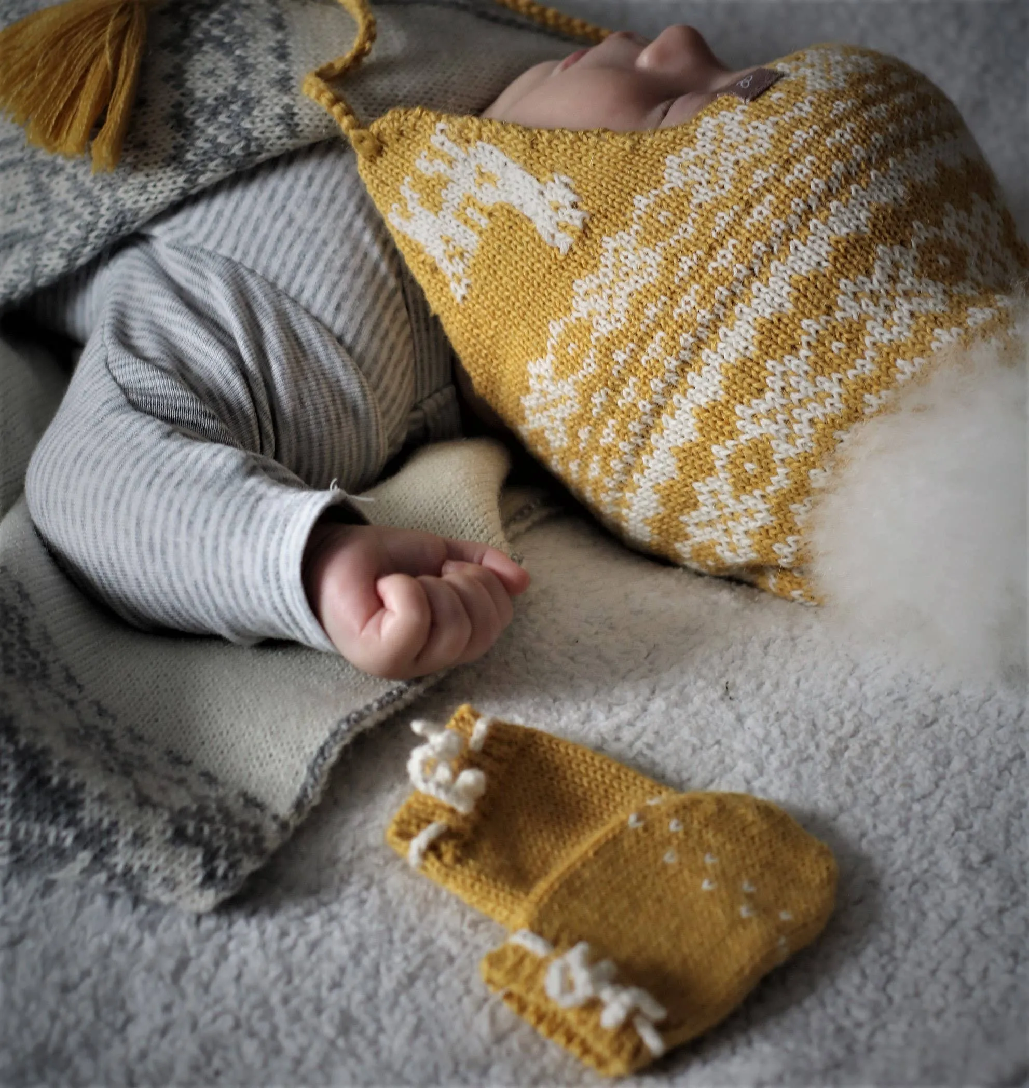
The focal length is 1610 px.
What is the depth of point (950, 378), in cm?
39.0
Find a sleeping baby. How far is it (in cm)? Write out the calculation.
Position in the image: (559, 323)
Opposite edges: (26, 491), (993, 186)
Size in the image = √((993 − 26)² + (491 − 186)²) = 1014 px
Physical size ≈ 26.4 cm
Depth = focal length × physical size ÷ size in the image = 1610 × 26.4 ÷ 1014 = 41.9 cm
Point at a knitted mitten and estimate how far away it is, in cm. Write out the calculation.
Position in the image: (609, 886)
Opposite edges: (413, 794), (776, 964)
Size in the image = √((776 − 413)² + (964 − 794)²) = 401 px
Physical size ≈ 8.5 cm
Depth = focal length × physical size ÷ size in the image = 1610 × 8.5 ÷ 401 = 34.1 cm
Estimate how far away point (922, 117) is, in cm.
42.3
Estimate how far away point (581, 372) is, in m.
0.421
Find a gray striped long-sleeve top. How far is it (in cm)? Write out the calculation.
Position in the image: (235, 397)
Opposite edges: (122, 615), (353, 158)
Size in the image = √((353 − 122)² + (615 − 158)²) = 512 px
Physical size ≈ 14.0 cm
Depth = focal length × physical size ÷ size in the image = 1610 × 14.0 ÷ 512 = 44.0 cm
